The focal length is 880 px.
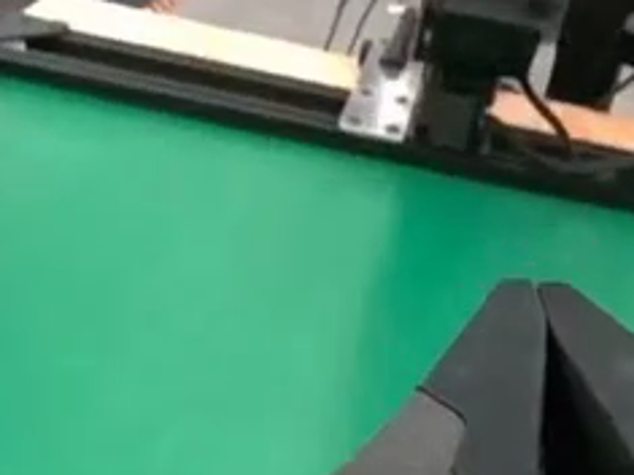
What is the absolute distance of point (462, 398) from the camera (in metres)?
0.073

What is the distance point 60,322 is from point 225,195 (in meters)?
0.151

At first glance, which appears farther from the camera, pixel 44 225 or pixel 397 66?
pixel 397 66

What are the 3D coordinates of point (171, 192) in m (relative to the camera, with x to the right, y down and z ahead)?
(-0.093, -0.030, 0.592)

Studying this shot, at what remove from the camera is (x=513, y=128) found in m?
0.695

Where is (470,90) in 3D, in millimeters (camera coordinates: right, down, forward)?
(116, -111, 646)

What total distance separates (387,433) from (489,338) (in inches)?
0.83

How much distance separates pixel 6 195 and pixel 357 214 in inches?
8.59

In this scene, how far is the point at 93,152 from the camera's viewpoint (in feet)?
2.037

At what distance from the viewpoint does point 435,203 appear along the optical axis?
24.39 inches

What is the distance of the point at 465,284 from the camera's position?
1.791ft

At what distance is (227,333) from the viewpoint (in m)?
0.489

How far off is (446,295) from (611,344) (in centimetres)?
45.7

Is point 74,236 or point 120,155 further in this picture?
point 120,155

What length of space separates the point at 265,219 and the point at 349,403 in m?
0.165

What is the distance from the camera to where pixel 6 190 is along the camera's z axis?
1.885 ft

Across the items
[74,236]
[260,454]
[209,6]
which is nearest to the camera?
[260,454]

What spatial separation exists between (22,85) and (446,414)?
2.191 feet

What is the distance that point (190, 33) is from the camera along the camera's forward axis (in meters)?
0.780

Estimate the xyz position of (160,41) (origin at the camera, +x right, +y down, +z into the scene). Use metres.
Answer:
(-0.129, -0.165, 0.752)

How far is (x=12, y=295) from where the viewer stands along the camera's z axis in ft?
1.630

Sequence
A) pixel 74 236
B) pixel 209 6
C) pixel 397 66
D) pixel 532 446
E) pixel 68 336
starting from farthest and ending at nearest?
pixel 209 6, pixel 397 66, pixel 74 236, pixel 68 336, pixel 532 446

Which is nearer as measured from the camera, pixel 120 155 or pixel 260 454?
pixel 260 454
